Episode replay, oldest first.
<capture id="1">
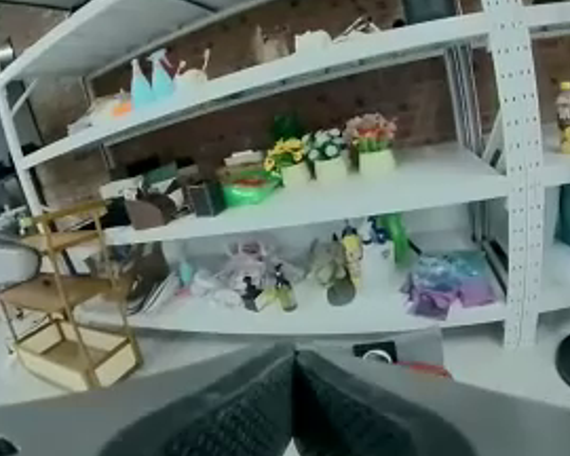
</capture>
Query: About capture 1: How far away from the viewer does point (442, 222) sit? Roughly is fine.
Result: 1.4 m
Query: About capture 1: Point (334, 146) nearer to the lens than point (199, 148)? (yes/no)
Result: yes
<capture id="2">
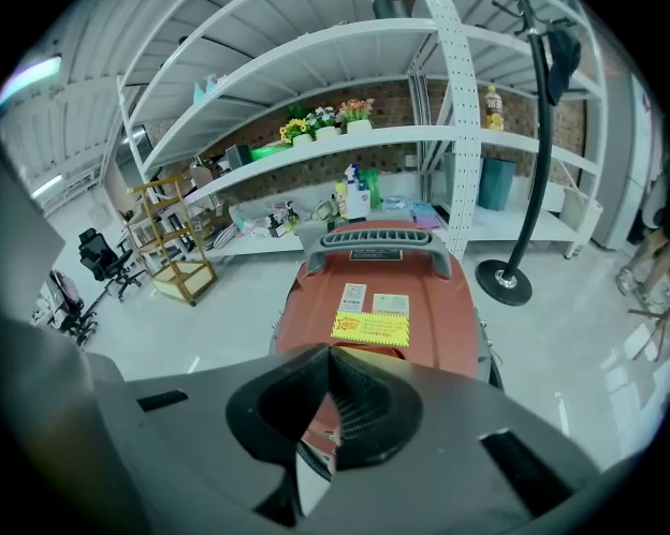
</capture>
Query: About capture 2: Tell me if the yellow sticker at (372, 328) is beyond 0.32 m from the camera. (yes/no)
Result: no
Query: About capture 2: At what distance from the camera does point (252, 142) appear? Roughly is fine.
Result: 1.1 m
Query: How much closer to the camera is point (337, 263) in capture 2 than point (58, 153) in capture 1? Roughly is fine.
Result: 1.0 m
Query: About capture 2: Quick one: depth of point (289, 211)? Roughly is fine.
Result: 0.8 m
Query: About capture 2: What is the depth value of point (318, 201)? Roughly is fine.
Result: 1.3 m
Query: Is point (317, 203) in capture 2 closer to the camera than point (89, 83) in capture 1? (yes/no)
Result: yes
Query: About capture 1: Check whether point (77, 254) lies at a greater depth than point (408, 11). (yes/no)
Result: yes
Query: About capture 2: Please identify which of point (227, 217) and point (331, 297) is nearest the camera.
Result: point (331, 297)
